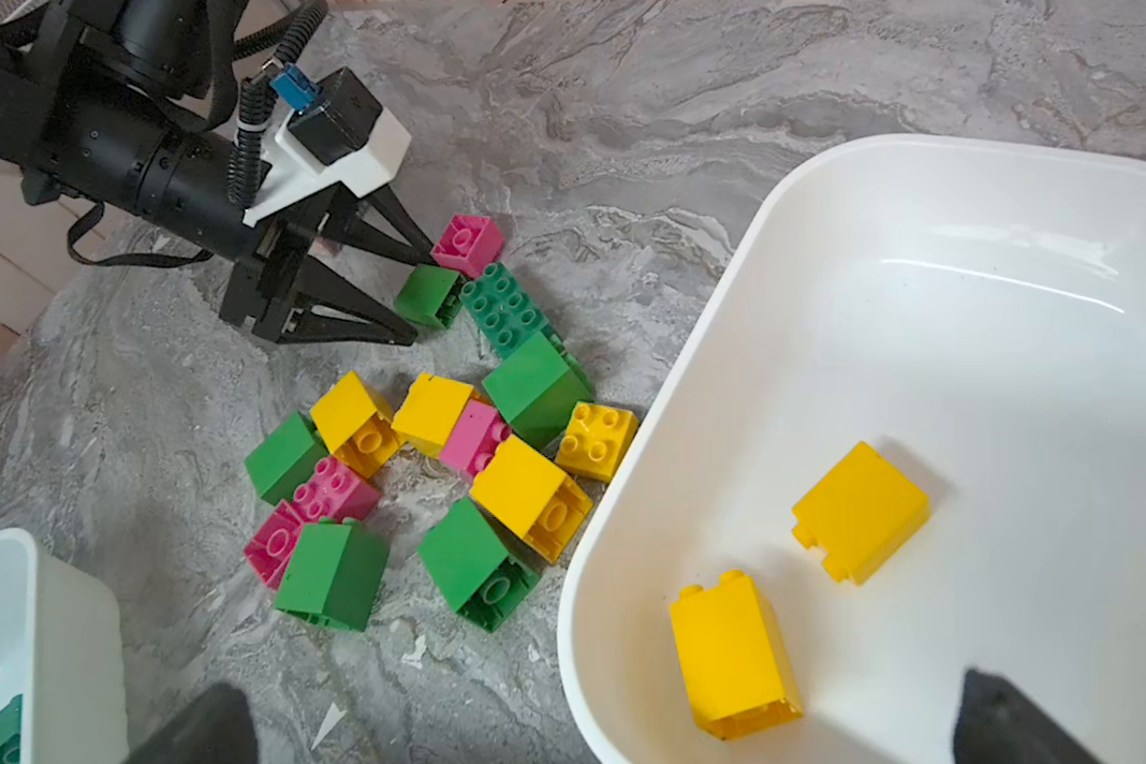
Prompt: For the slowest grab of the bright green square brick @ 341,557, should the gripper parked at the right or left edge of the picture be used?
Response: right

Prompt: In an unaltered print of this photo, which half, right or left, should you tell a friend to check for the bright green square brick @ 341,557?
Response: left

